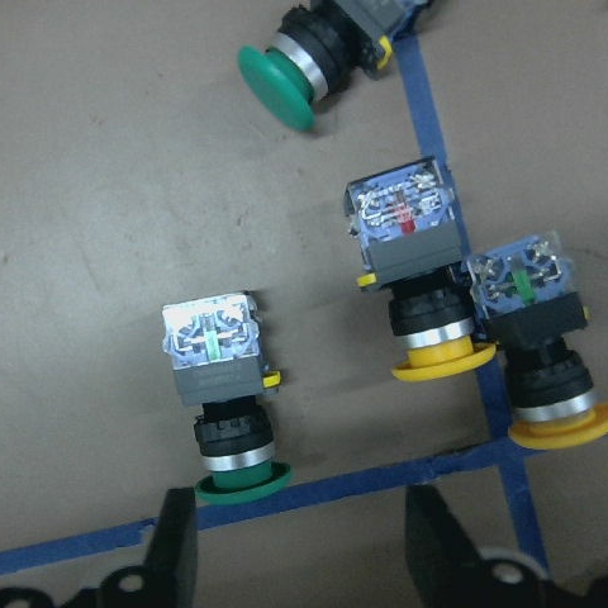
To bring the fingertips to the green-capped button at pixel <276, 81>, the gripper must move 0.2 inches to the left, 5.1 inches up and 2.3 inches forward.
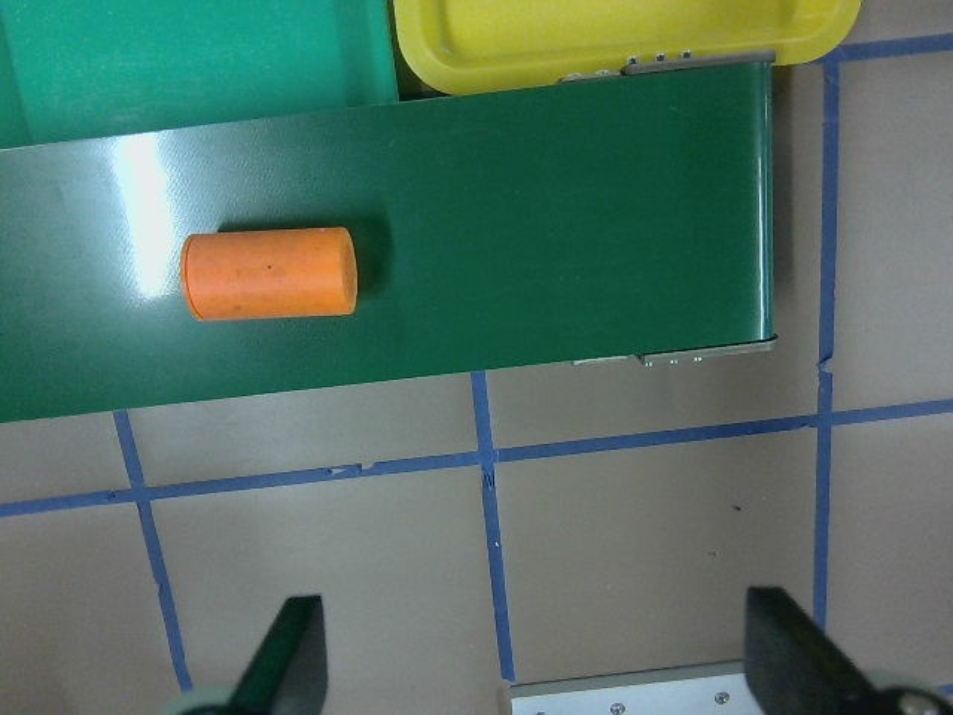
To bring the fingertips to the yellow tray at pixel <465, 45>, the gripper must move 0.8 inches to the left, 8.5 inches up and 11.1 inches forward.
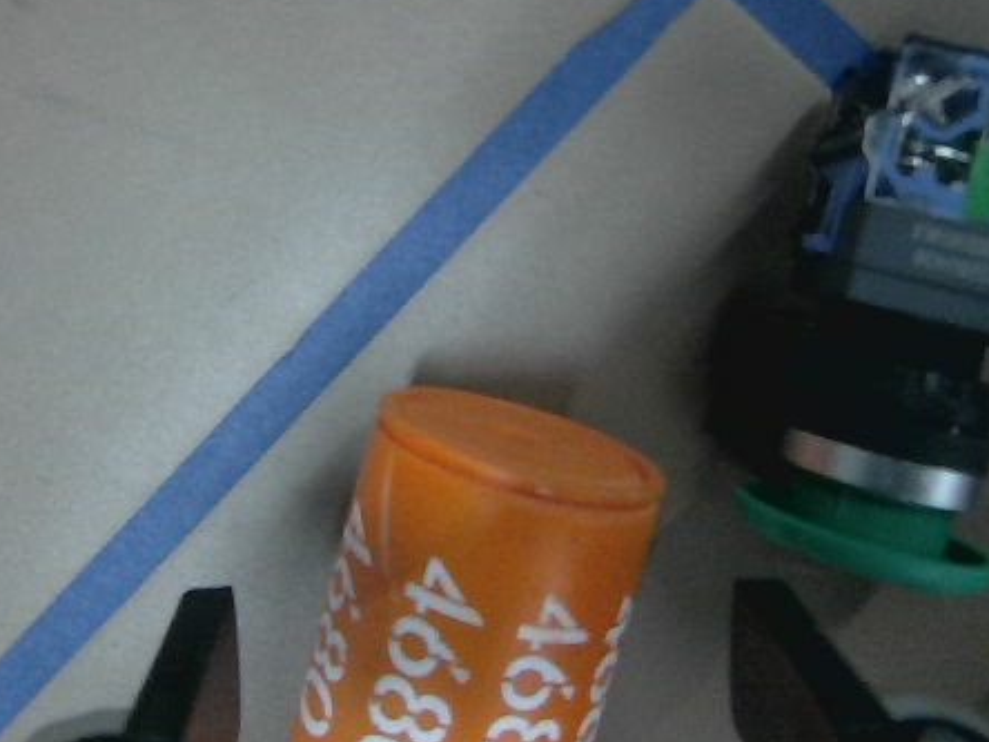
To bring the fingertips to the printed orange cylinder, the gripper must move 0.1 inches to the right, 0.9 inches up and 0.7 inches back.
